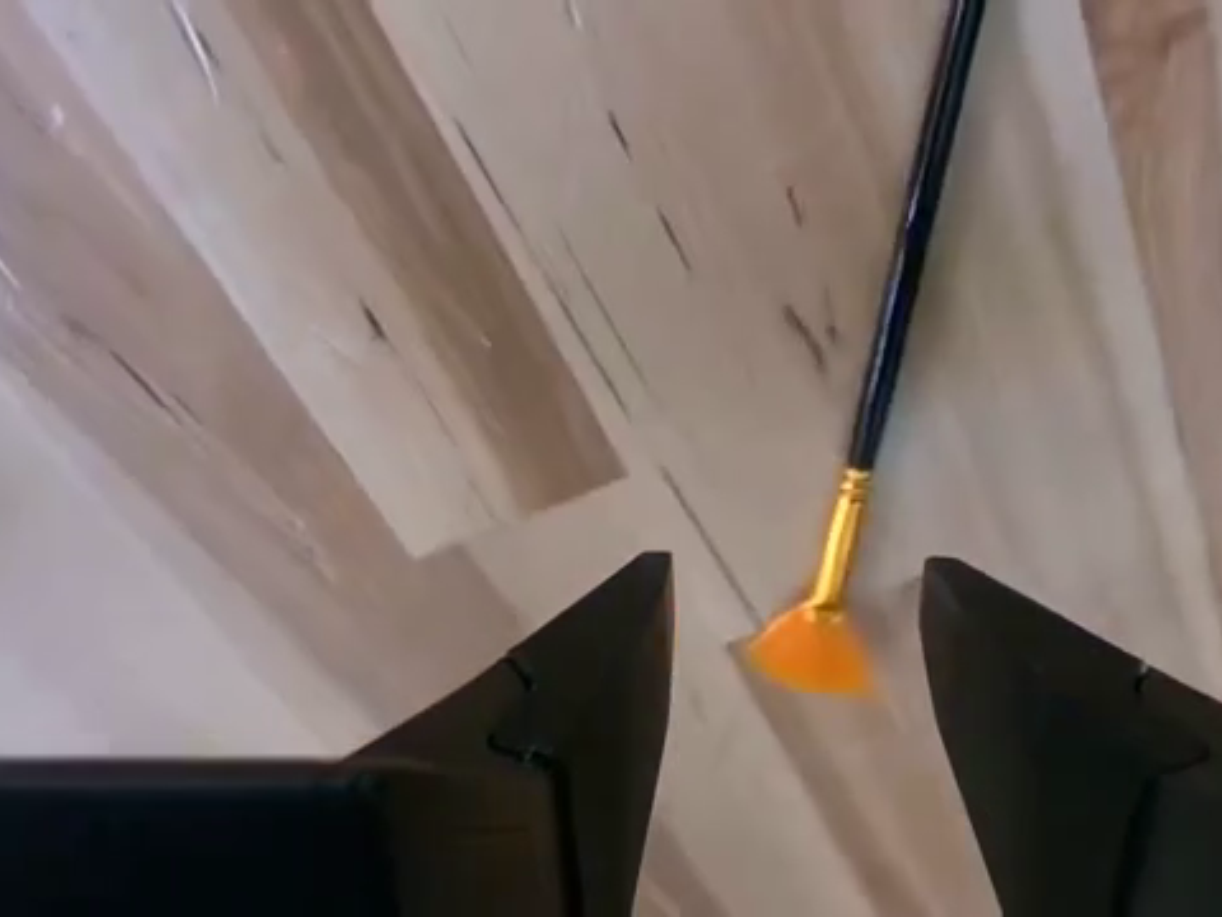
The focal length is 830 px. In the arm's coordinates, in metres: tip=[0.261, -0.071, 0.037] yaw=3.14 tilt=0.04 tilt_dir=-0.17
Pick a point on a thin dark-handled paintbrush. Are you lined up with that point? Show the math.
Thin dark-handled paintbrush: pixel (808, 653)
Going straight down, the gripper lands at: (793, 509)
Gap right in the image ≈ 0.003 m
Gap up in the image ≈ -0.031 m
Image right, in the arm's axes = (cos(yaw), sin(yaw)) = (cos(3.14), sin(3.14)) = (-1.000, 0.002)
Image up, in the arm's axes = (-sin(yaw), cos(yaw)) = (-0.002, -1.000)
Move = gap right × image right + gap up × image up = 0.003 × (-1.000, 0.002) + (-0.031) × (-0.002, -1.000) = (-0.003, 0.031) m
New position = tip + move = (0.261, -0.071) + (-0.003, 0.031) = (0.258, -0.040) m
Length of the move = √((-0.003)² + 0.031²) = 0.031 m
Lined up (within 0.02 m)? 0.031 ≥ 0.02, so no
